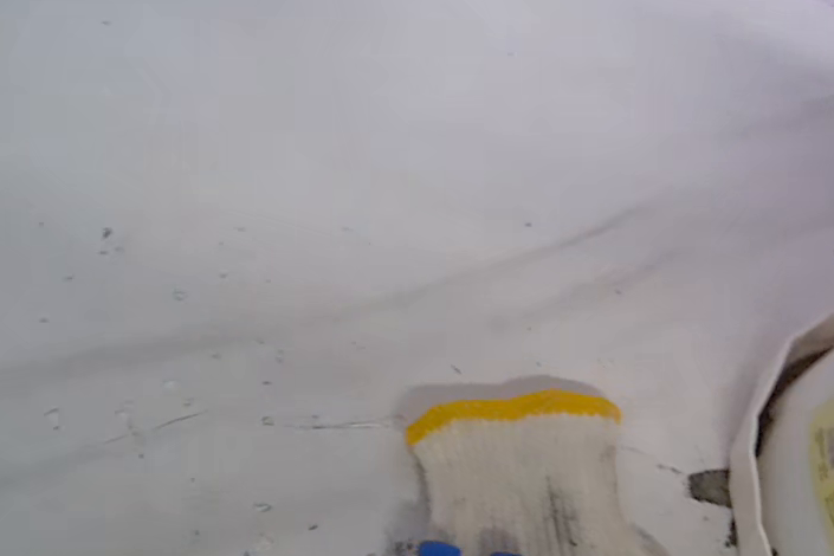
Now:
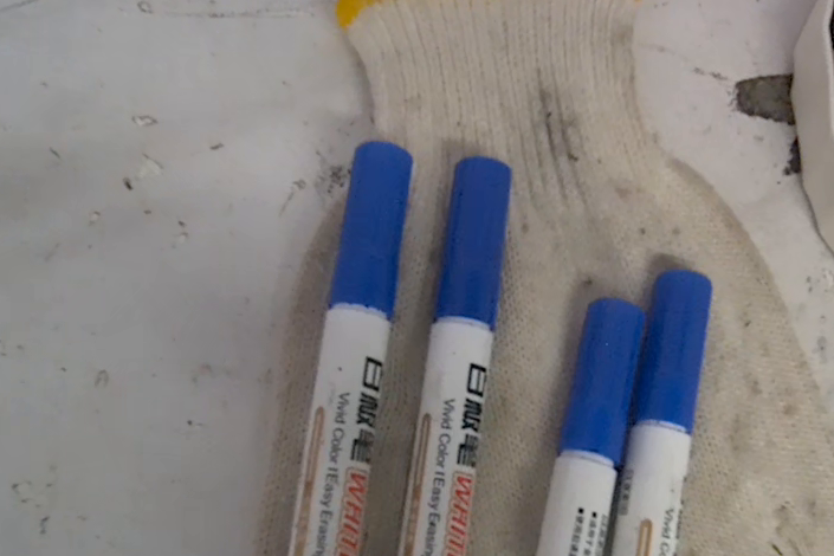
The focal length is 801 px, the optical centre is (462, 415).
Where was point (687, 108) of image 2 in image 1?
[653, 495]
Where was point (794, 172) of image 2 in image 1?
[732, 545]
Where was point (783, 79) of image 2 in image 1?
[722, 473]
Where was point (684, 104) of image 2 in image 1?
[650, 493]
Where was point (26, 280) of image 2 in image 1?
out of view
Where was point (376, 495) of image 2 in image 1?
out of view
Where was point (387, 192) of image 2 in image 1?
out of view
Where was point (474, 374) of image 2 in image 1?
out of view
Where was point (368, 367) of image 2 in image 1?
out of view
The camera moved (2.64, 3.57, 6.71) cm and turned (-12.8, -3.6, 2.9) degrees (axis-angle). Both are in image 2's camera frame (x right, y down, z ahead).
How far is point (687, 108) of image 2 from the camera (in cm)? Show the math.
Same point in image 1: (653, 495)
Lens distortion: small, but non-square pixels can throw off triangulation
Depth ≈ 21.3 cm
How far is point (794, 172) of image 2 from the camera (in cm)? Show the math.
Same point in image 1: (732, 545)
Lens distortion: small, but non-square pixels can throw off triangulation
Depth ≈ 21.7 cm
